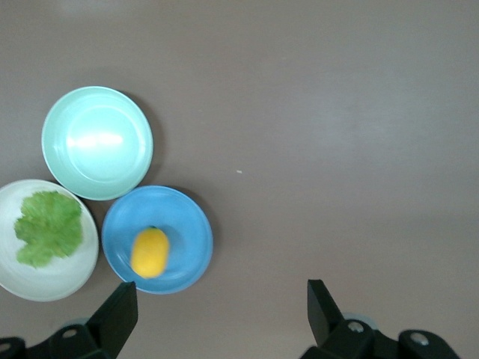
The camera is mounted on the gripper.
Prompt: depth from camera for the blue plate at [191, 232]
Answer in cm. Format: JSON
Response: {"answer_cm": 52.2}

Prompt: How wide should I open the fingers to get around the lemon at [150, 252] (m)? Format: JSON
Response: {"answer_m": 0.059}

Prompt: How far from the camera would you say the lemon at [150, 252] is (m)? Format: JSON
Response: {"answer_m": 0.474}

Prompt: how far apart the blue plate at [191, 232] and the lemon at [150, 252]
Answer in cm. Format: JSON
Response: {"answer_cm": 8.0}

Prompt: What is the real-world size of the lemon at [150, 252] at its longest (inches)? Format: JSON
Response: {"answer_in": 3.4}

